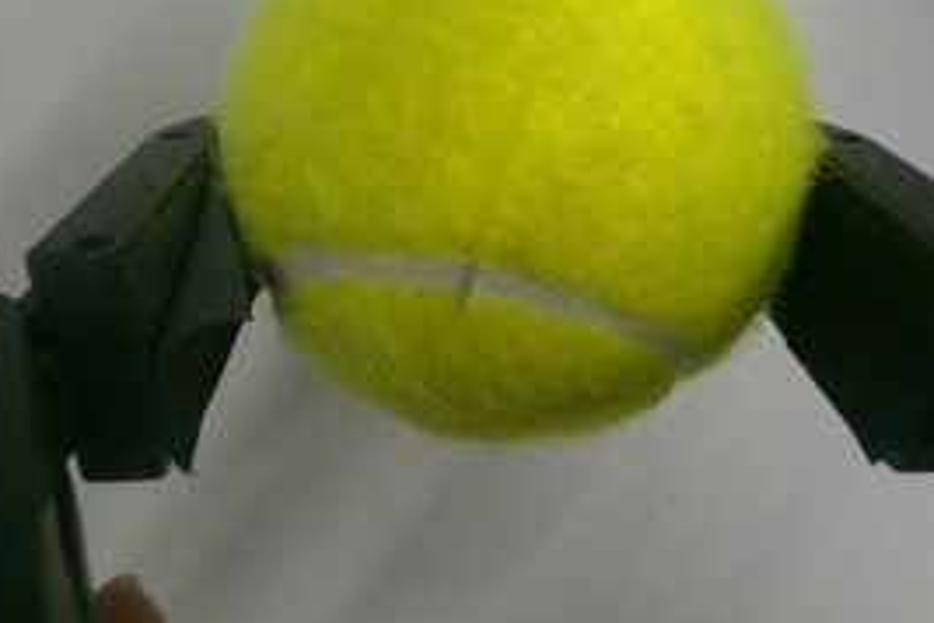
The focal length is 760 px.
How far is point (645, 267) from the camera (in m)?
0.06
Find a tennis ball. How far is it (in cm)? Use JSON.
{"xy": [519, 134], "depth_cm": 5.8}
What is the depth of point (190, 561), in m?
0.15
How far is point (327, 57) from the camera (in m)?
0.06
